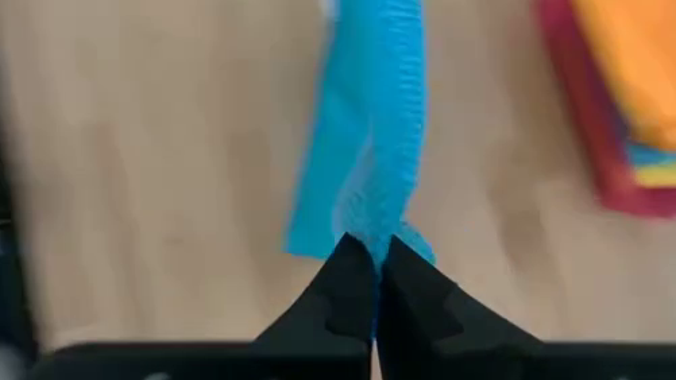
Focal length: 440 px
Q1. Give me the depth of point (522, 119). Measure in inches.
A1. Approximately 16.8 inches

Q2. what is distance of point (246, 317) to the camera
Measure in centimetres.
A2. Approximately 40.4 centimetres

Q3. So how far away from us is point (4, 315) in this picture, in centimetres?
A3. Approximately 39.8 centimetres

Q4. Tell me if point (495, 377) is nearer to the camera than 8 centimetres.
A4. Yes

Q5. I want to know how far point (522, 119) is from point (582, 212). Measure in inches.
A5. Approximately 4.2 inches

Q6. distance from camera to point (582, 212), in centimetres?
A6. Approximately 42.4 centimetres

